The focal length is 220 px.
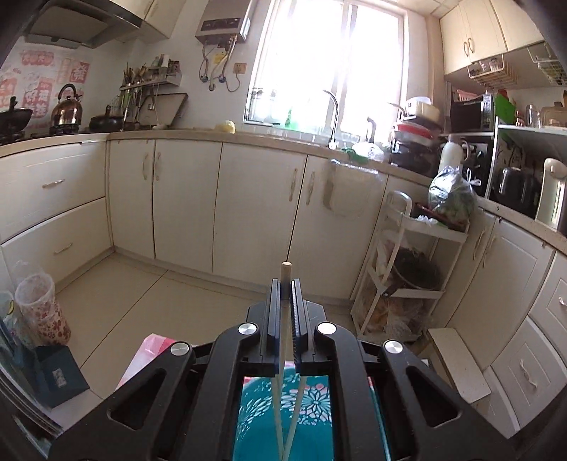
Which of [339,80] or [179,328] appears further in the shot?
[339,80]

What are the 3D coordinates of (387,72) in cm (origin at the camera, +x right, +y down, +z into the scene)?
(79.1, -119.0, 117.9)

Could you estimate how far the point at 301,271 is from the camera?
3.457ft

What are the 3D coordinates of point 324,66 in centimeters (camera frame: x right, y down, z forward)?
(30.7, -117.9, 122.6)

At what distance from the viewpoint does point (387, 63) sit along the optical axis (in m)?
1.152

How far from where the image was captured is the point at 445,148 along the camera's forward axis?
33.36 inches

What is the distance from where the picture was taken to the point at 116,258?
1.102 meters

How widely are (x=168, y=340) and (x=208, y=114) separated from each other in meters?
1.462

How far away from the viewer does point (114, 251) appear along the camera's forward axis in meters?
1.131

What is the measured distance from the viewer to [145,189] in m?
0.968

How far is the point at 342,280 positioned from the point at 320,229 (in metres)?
0.299

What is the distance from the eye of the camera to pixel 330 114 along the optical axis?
51.93 inches

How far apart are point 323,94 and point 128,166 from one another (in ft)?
4.311

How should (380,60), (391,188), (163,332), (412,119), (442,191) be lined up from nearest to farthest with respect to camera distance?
(442,191)
(163,332)
(391,188)
(412,119)
(380,60)

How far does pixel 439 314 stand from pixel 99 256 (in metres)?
1.889

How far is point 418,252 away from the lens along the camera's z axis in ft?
2.809

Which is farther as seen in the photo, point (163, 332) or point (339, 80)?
point (339, 80)
